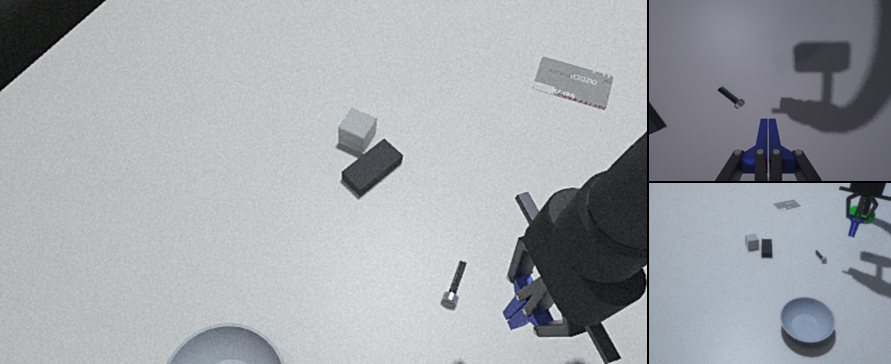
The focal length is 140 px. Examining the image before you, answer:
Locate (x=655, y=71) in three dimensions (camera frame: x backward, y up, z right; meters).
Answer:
(-0.222, 0.030, -0.184)

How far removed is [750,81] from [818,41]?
0.121m

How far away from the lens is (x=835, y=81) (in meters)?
0.230

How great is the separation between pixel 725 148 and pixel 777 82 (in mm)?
162

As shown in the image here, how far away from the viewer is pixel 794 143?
0.268m

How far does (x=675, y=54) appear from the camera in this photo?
0.213 meters

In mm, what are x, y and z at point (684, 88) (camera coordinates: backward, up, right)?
(-232, 3, -143)

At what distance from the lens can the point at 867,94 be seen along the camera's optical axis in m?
0.238

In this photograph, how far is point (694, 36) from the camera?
0.674ft

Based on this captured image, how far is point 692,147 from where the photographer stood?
270mm

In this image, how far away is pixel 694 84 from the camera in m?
0.229

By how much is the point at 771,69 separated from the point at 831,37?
0.329ft

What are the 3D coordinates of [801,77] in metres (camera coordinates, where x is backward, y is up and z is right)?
(-0.227, 0.021, 0.050)

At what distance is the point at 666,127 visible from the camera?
0.255m

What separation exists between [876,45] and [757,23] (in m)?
0.180

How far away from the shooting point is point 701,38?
206mm
